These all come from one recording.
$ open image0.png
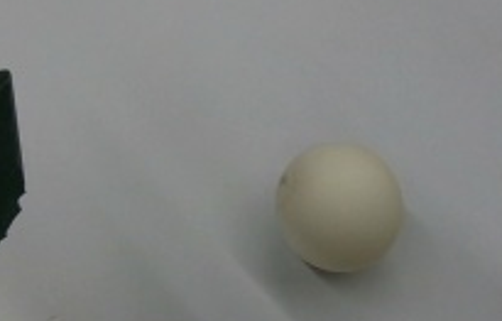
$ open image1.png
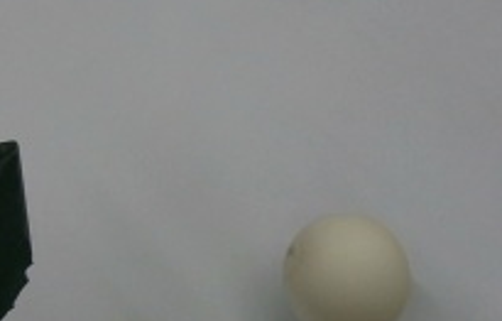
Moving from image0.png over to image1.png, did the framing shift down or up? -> up
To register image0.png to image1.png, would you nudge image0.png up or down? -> down
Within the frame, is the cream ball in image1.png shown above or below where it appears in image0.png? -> below
